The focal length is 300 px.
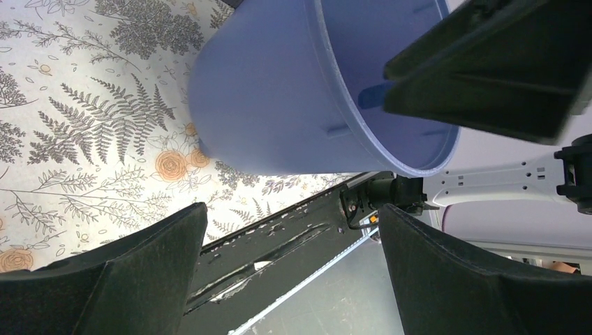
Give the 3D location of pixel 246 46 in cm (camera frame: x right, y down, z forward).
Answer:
(-4.4, -10.7, 25.6)

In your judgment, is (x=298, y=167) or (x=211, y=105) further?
(x=211, y=105)

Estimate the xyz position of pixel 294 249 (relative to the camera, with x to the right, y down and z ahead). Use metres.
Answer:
(-0.004, 0.132, 0.502)

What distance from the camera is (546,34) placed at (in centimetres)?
12.5

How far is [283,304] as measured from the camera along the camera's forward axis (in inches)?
18.77

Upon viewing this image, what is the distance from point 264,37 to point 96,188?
0.814ft

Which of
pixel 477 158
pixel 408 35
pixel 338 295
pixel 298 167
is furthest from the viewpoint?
pixel 477 158

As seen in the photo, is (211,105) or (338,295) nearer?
(211,105)

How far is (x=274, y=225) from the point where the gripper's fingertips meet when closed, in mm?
342

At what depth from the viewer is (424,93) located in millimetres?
152

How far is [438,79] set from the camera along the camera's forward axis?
5.80 inches

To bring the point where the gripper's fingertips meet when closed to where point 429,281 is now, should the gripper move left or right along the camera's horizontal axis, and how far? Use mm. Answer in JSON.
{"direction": "right", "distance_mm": 44}

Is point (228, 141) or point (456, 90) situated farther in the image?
point (228, 141)

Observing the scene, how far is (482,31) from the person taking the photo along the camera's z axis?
131 mm

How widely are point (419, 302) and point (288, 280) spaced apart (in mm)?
410

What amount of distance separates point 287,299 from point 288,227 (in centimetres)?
11.4

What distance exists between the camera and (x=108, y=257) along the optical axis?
8.1 cm

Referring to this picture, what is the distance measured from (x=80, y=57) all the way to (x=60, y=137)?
93 millimetres

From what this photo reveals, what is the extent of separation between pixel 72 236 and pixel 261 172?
0.681 feet

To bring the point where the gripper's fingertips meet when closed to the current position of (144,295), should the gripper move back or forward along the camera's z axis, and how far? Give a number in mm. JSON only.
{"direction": "back", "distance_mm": 60}

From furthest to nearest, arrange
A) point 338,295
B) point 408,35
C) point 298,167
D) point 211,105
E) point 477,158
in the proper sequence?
point 477,158
point 338,295
point 408,35
point 211,105
point 298,167

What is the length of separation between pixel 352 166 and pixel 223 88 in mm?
152

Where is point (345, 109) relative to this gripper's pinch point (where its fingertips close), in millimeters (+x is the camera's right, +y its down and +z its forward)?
(33, -58, 46)

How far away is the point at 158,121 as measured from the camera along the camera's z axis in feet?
1.24

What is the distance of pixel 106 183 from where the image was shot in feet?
1.09

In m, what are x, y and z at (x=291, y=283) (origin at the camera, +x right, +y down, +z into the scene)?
(-0.010, 0.184, 0.489)

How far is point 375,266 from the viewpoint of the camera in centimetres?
64.9
